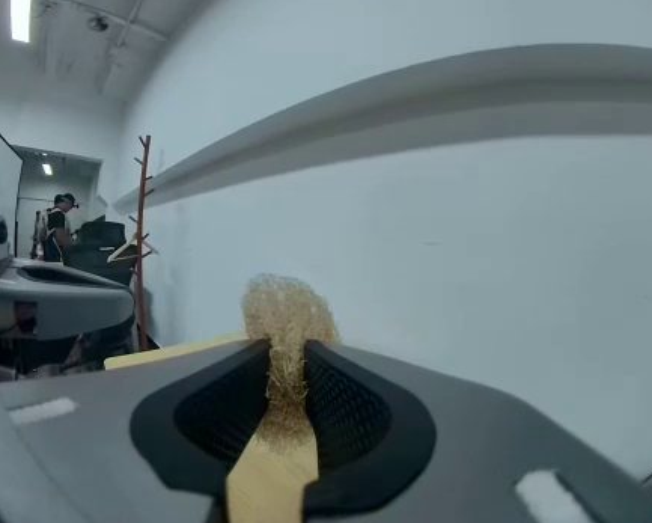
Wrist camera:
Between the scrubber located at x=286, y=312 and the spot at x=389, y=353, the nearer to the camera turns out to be the scrubber located at x=286, y=312.
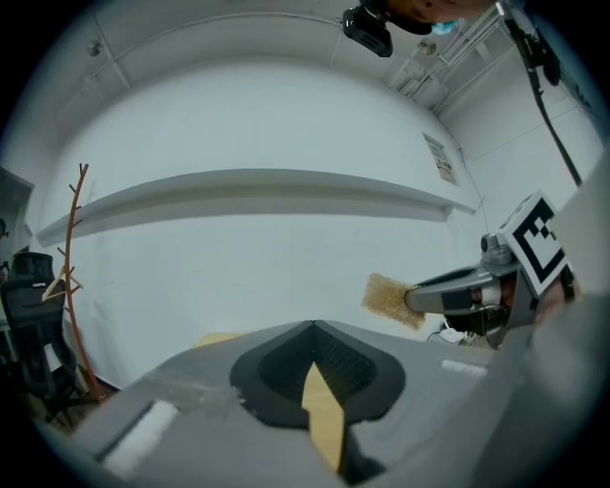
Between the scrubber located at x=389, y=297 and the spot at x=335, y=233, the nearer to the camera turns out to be the scrubber located at x=389, y=297.
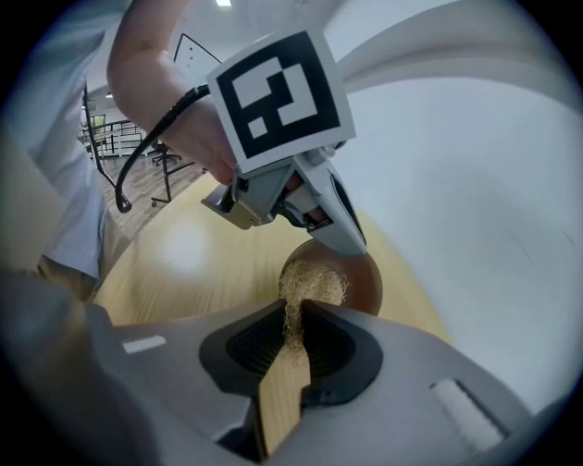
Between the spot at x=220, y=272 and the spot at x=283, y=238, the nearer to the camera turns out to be the spot at x=220, y=272.
